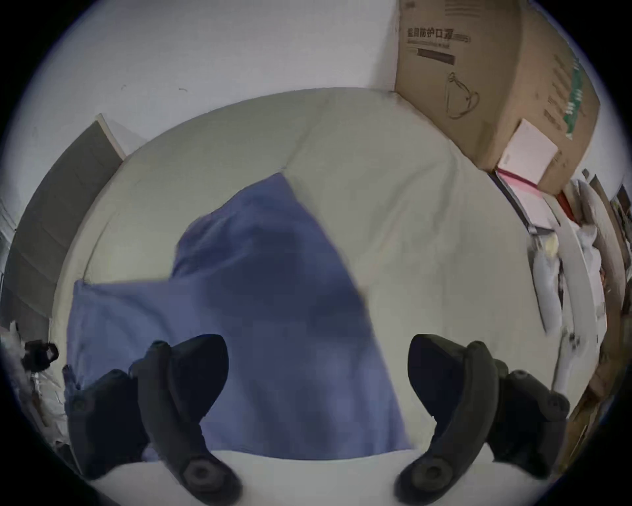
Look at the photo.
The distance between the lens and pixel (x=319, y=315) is 160 mm.
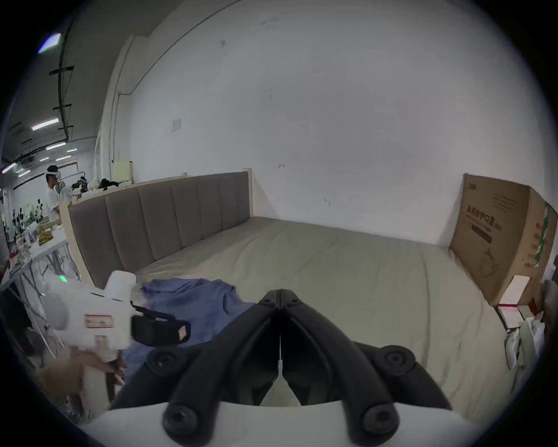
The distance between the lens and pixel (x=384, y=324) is 333 mm.
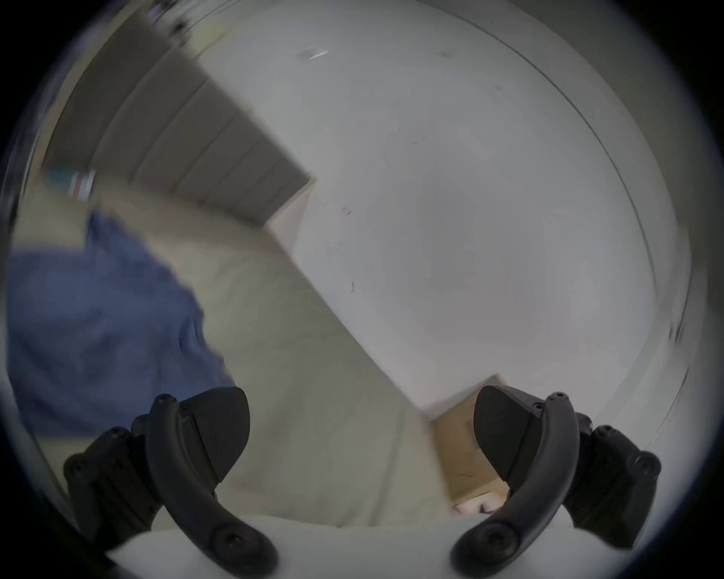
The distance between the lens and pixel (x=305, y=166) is 1051 mm.
